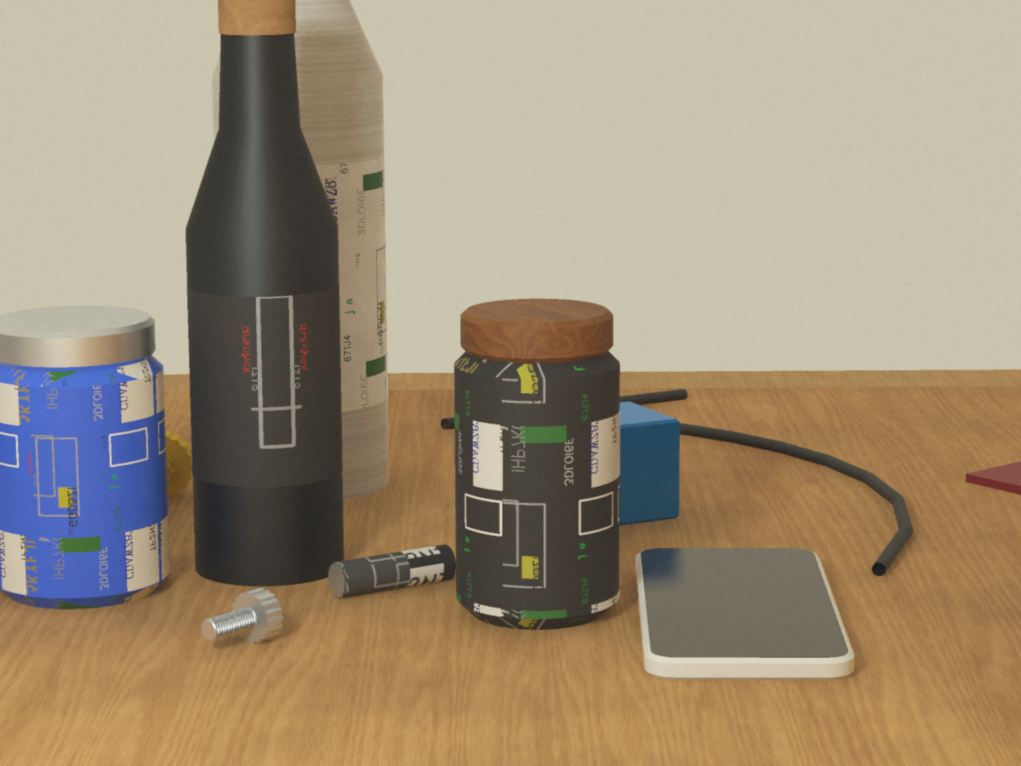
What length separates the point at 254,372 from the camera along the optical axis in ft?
3.344

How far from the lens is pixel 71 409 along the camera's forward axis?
3.232 ft

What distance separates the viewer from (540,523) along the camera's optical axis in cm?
96.2

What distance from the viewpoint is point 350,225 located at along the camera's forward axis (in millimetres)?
1156

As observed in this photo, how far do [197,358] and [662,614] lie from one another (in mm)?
212

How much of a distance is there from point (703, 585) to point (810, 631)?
2.77 inches

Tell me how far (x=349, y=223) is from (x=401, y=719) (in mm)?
336

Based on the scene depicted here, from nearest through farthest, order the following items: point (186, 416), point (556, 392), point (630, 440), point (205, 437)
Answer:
point (556, 392)
point (205, 437)
point (630, 440)
point (186, 416)

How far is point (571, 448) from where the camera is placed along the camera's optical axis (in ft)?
3.146

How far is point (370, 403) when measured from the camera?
117.9 centimetres

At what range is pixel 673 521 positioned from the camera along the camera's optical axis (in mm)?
1135

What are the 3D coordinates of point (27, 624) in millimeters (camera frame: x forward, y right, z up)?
(987, -180, -90)

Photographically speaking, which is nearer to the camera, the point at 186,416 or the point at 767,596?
the point at 767,596

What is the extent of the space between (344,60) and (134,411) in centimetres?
22.2

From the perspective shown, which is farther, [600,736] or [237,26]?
[237,26]

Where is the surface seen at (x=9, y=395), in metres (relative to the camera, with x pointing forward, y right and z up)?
(0.990, -0.188, -0.005)

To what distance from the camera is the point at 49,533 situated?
39.15 inches
